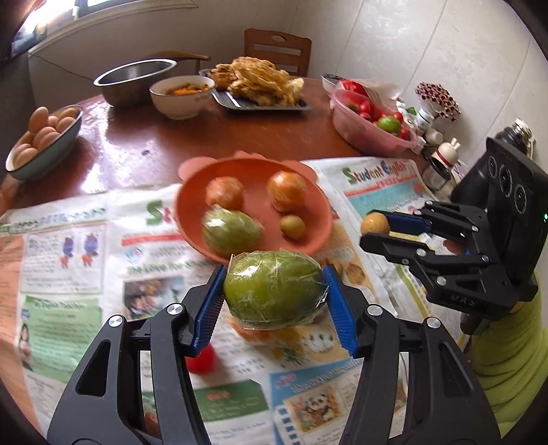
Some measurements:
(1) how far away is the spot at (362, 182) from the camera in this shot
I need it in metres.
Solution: ~0.309 m
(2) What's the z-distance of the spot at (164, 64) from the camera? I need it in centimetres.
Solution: ~34.3 cm
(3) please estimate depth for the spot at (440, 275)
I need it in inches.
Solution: ~4.2 in
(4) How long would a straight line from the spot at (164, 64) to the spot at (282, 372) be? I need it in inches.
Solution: ~23.1 in
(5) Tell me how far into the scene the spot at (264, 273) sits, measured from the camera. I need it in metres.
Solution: ~0.095 m
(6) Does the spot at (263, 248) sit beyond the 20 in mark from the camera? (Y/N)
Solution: N
